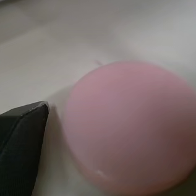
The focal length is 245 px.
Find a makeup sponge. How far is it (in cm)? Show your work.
Position in the image: (136, 127)
Edge pixels: (106, 66), (167, 188)
Size in the image = √((167 - 106)² + (188 - 66)²) = 136 px
True size ≈ 4.9 cm
Distance = focal length × true size / size in the image = 245 × 4.9 / 136 = 8.8 cm
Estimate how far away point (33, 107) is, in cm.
8.6
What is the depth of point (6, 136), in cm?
6.7
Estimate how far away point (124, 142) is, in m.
0.080
